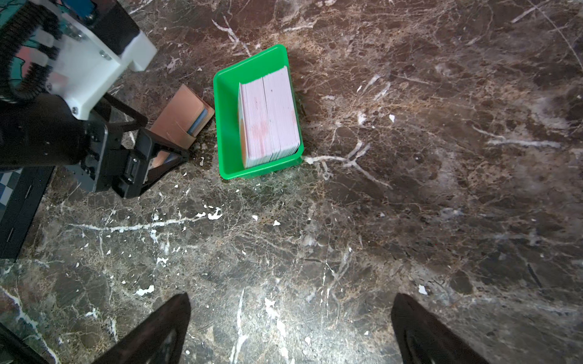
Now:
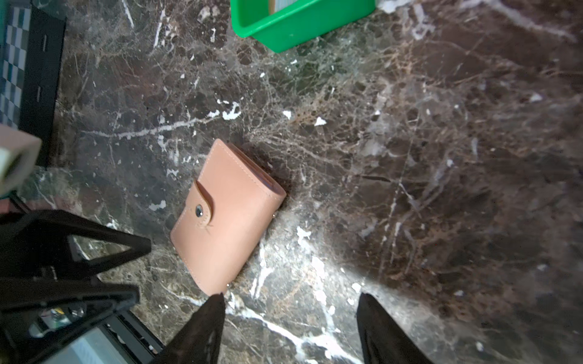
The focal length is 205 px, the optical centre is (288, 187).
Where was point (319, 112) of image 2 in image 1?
[276, 217]
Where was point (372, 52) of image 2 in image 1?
[303, 183]
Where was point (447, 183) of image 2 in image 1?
[350, 261]
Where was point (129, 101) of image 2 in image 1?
[125, 201]
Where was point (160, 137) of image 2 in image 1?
[153, 231]
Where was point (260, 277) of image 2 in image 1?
[238, 344]
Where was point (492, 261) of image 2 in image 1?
[379, 308]
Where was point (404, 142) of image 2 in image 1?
[326, 237]
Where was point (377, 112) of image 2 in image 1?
[309, 218]
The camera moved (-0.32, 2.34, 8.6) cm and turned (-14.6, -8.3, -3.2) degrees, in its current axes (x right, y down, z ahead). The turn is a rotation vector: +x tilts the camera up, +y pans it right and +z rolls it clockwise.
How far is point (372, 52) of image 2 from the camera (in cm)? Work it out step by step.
Same point in image 1: (303, 183)
Lens distortion: small, but non-square pixels can throw off triangulation
Depth by eye ≈ 13.5 cm
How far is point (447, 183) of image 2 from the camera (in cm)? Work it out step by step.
Same point in image 1: (350, 261)
Lens distortion: small
With the camera's turn undone = (350, 261) rotated by (14.6, 8.3, 3.2) degrees = (377, 212)
Disparity in x = 377 - 447 = -70 px
Pixels from centre = 377 - 288 = 89 px
Depth = (focal length * move right - pixels from centre * move ahead) / disparity = (205 * (-0.32) - 89 * 8.6) / (-70) = (-65.6 - 765.4) / (-70) = -831 / (-70) = 11.9 cm
